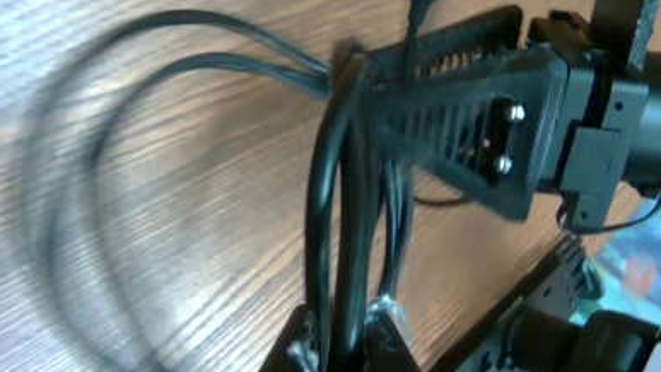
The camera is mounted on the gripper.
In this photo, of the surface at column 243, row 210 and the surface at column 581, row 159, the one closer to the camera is the surface at column 581, row 159.
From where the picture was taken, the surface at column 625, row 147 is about 0.20 m away.
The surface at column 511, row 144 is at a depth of 0.20 m.
